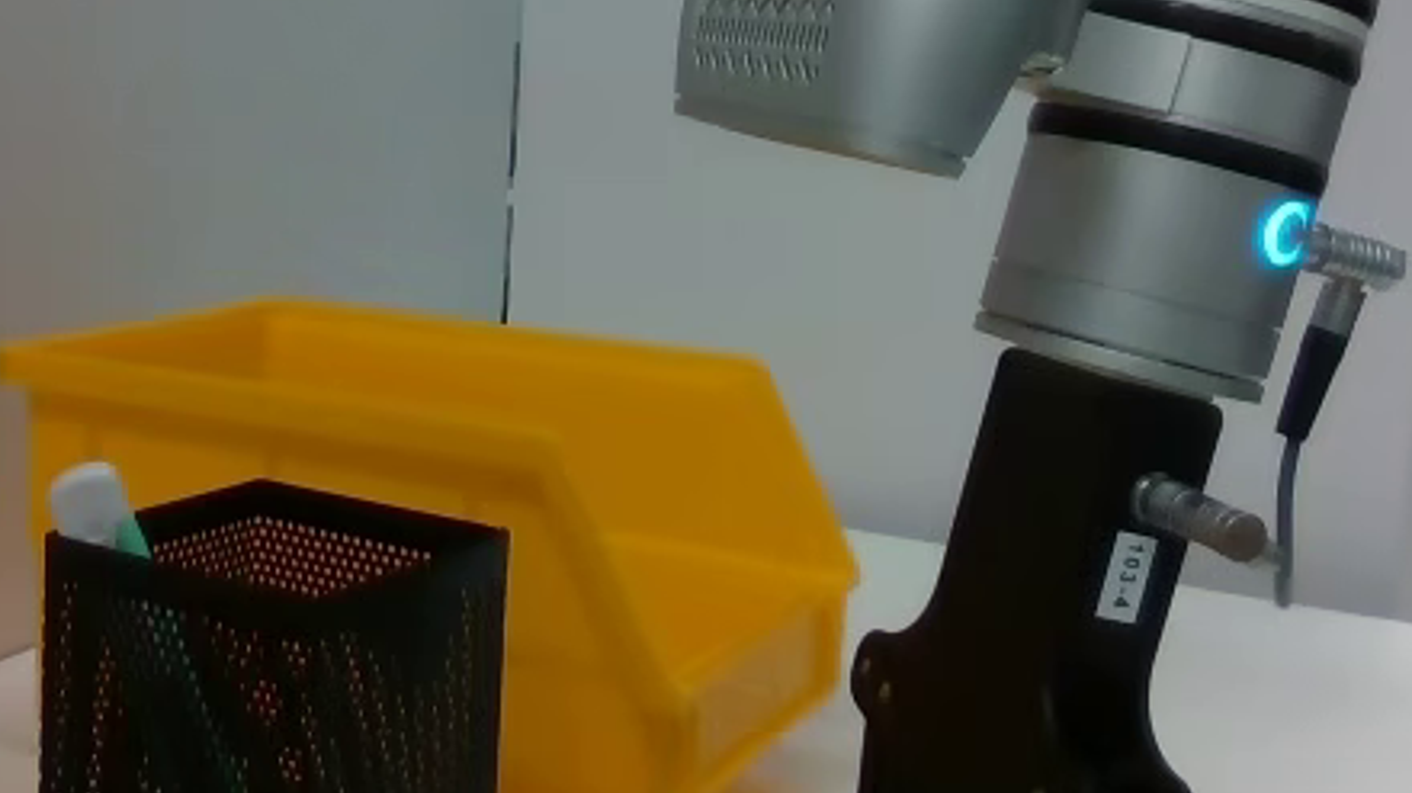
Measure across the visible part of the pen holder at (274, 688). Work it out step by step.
Real size ≈ 9.6 cm
Opposite edges: (43, 757), (495, 769)
Apparent size = √((495 − 43)² + (769 − 757)²) = 452 px
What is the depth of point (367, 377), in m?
0.643
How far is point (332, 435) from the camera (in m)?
0.501
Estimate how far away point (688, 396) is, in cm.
59.0
